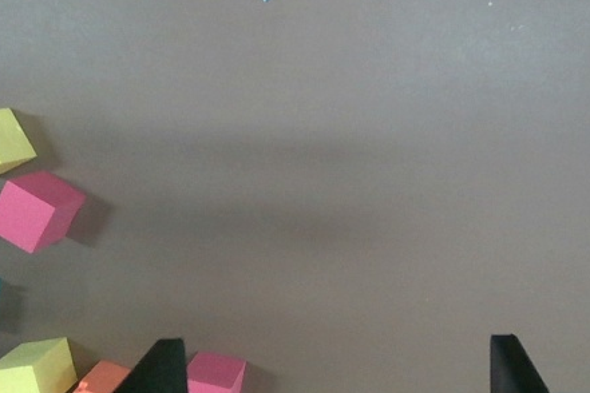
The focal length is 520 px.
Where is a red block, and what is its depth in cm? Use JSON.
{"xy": [36, 209], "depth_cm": 55.1}
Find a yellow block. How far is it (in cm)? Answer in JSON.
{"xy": [32, 376], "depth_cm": 57.1}
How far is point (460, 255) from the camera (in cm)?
60.0
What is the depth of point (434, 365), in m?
0.62
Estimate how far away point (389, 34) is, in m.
0.57
